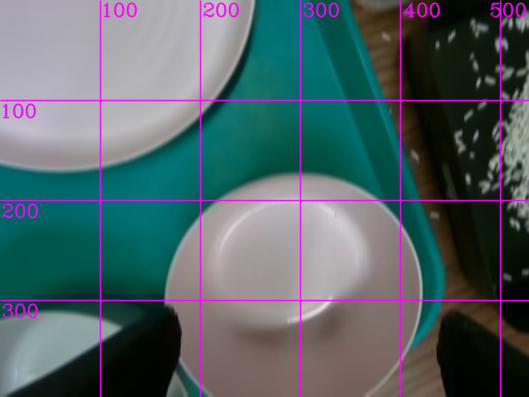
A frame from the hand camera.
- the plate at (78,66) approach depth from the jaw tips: 12.6 cm
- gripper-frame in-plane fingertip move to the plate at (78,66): Left by 12.1 cm; up by 5.3 cm
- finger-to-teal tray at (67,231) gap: 16.6 cm
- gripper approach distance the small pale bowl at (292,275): 9.9 cm
